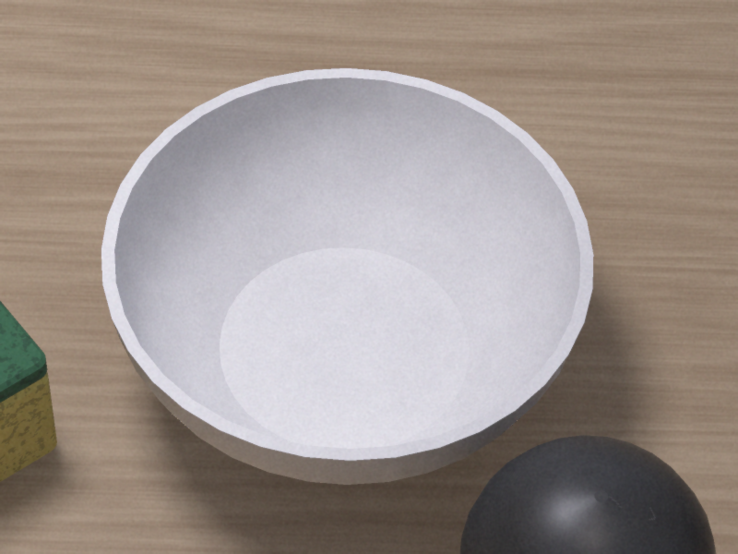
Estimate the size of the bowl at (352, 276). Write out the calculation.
Real size ~ 11.2 cm
Endpoints: (102, 276), (592, 276)
Size in pixels = 592 - 102 = 490 px
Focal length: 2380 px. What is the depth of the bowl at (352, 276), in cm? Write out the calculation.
Depth = focal length * real size / size in pixels = 2380 * 11.2 / 490 = 54.4 cm
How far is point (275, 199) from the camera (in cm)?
59.1
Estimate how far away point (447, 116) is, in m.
0.580
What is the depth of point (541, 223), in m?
0.570
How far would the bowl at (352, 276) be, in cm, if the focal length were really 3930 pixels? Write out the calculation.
Depth = focal length * real size / size in pixels = 3930 * 11.2 / 490 = 89.8 cm
